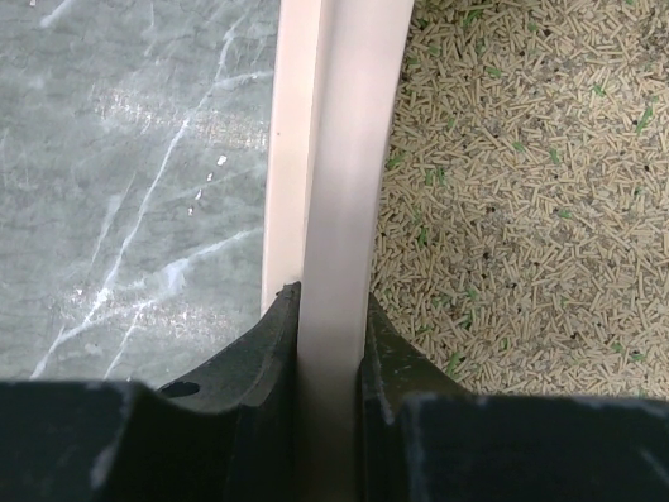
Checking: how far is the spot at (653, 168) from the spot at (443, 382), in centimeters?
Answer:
20.6
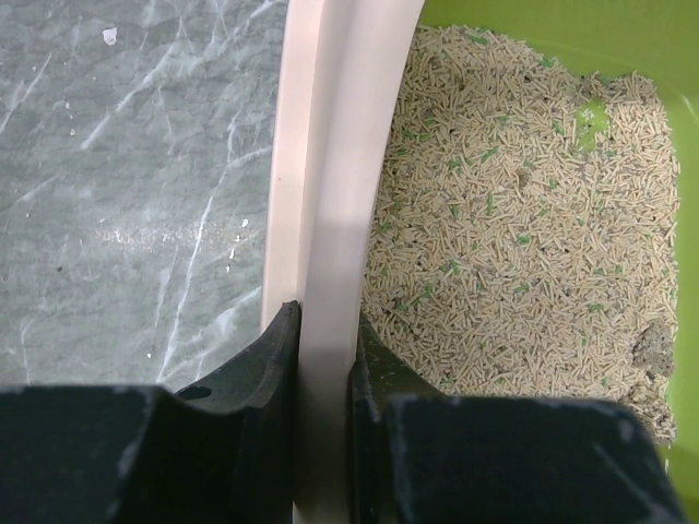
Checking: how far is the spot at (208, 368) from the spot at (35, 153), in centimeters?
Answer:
15.8
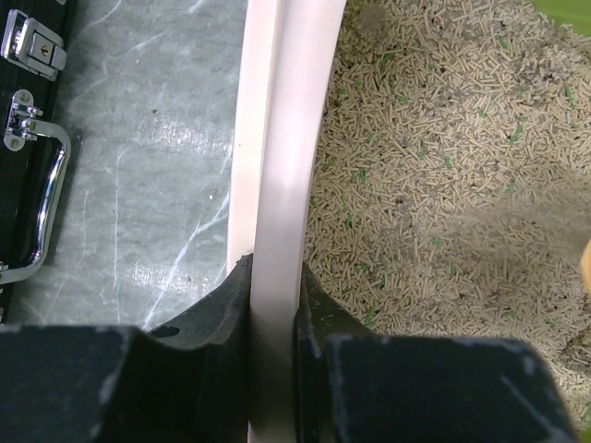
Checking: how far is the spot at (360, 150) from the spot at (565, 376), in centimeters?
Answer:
21.2
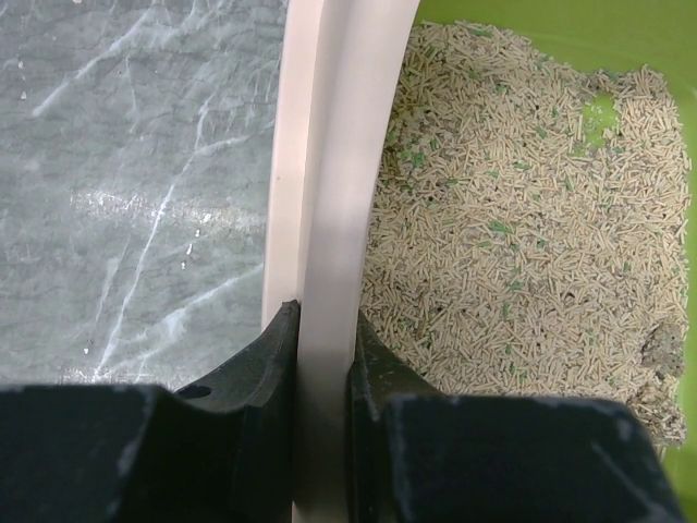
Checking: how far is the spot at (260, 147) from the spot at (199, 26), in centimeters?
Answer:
7.3
